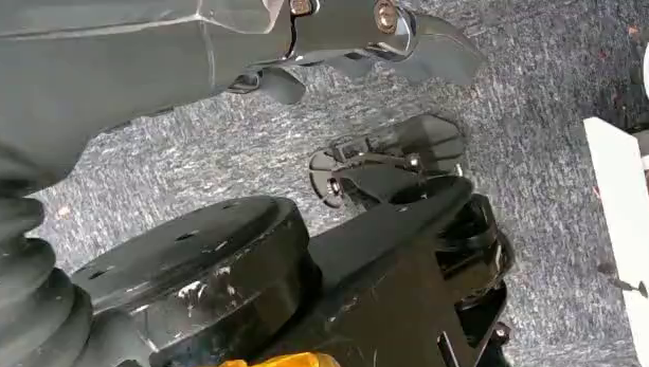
The spot at x=183, y=151 has a depth from the camera of 81.7 centimeters.
The spot at x=205, y=184 has a depth from the camera of 82.7 centimeters.
The spot at x=287, y=312 has a depth from the camera of 17.5 centimeters.
